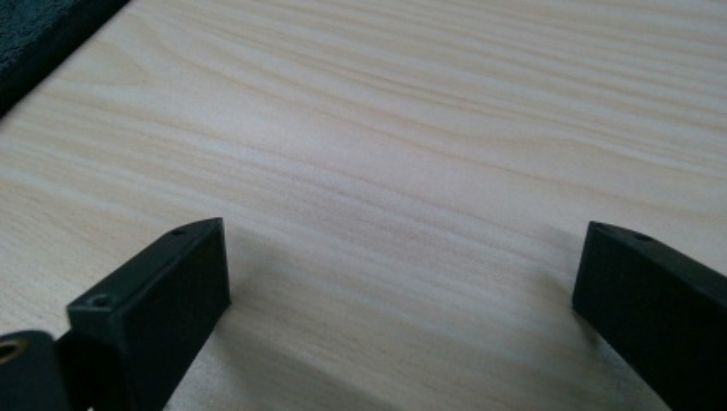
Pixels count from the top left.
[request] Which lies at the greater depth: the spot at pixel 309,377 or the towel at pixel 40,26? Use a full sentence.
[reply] Ranking the spot at pixel 309,377 and the towel at pixel 40,26 by depth, the farther comes out as the towel at pixel 40,26.
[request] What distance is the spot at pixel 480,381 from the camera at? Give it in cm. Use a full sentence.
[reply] The distance between the lens and the spot at pixel 480,381 is 8.9cm.
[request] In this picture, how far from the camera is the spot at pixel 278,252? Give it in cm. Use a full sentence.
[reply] The camera is separated from the spot at pixel 278,252 by 10.4cm.
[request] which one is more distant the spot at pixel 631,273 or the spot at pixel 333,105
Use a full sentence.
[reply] Of the spot at pixel 631,273 and the spot at pixel 333,105, the one farther from the camera is the spot at pixel 333,105.
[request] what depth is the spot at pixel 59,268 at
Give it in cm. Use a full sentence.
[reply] The spot at pixel 59,268 lies at roughly 10.1cm from the camera.
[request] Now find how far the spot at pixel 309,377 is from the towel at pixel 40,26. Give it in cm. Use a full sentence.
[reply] The actual distance between the towel at pixel 40,26 and the spot at pixel 309,377 is close to 16.2cm.
